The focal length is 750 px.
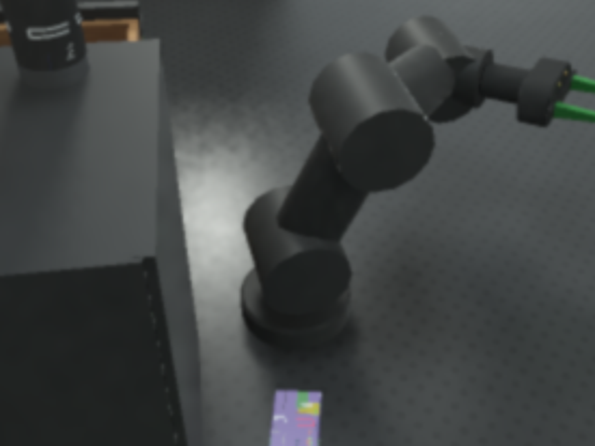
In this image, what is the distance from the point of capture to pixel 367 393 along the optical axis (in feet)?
2.784

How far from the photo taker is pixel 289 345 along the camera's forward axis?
0.886 meters

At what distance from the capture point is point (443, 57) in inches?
36.14

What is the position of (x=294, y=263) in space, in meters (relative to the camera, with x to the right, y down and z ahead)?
(-0.002, 0.043, 0.809)

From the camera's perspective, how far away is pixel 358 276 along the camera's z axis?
0.981 meters

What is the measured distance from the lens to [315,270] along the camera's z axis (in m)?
0.824

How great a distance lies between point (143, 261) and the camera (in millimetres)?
453

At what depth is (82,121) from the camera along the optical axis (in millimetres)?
553

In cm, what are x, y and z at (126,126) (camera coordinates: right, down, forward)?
(-12.1, -7.0, 55.0)

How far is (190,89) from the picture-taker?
4.316ft

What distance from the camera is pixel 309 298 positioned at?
85.2cm

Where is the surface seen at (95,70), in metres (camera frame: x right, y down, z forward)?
(-0.158, -0.121, 0.607)
